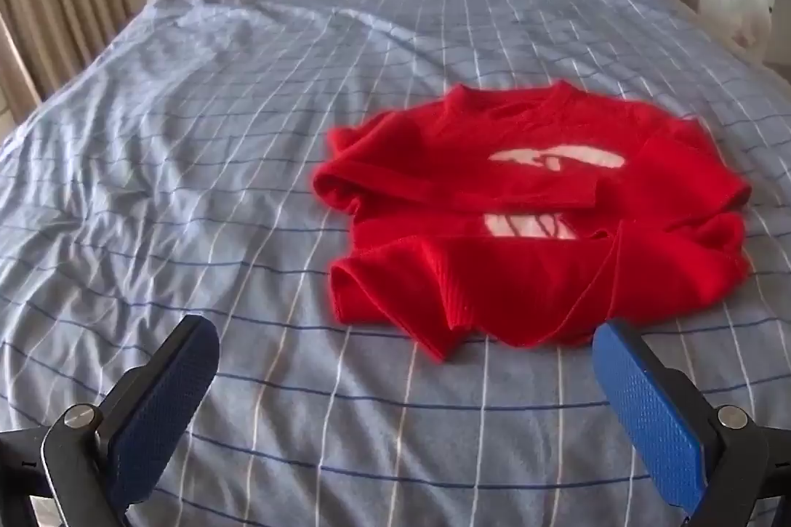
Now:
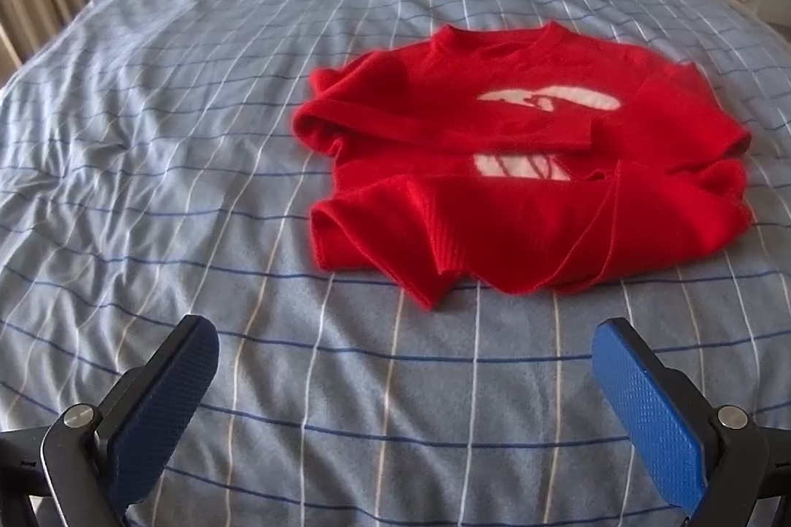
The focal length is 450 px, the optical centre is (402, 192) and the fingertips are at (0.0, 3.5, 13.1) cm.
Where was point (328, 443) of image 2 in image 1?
[344, 482]
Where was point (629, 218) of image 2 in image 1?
[630, 274]
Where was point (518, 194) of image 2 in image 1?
[525, 252]
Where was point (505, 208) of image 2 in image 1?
[513, 266]
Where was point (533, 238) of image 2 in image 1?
[539, 294]
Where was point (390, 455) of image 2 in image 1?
[401, 495]
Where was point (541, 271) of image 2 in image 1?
[545, 326]
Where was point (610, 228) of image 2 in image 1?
[611, 284]
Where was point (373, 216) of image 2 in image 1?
[388, 273]
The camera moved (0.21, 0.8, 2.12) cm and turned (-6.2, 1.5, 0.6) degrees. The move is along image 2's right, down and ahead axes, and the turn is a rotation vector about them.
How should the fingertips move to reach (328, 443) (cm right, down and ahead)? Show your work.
Match in image 1: (344, 482)
Lens distortion: too large to triangulate
Depth ~ 22.8 cm
Right of the camera ~ -4.2 cm
Down from the camera ~ 14.5 cm
Offset = (right, down, depth) - fingertips = (-4.2, 14.5, 22.8) - (0.0, 3.5, 13.1) = (-4.2, 11.0, 9.7) cm
If I closed now, would that point be between the fingertips? no
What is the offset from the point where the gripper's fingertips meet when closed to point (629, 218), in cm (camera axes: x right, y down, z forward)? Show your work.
Match in image 1: (630, 274)
Lens distortion: too large to triangulate
Depth ~ 28.1 cm
Right of the camera ~ 15.6 cm
Down from the camera ~ 1.8 cm
Offset = (right, down, depth) - fingertips = (15.6, 1.8, 28.1) - (0.0, 3.5, 13.1) = (15.6, -1.7, 15.0) cm
If I closed now, would that point be between the fingertips? no
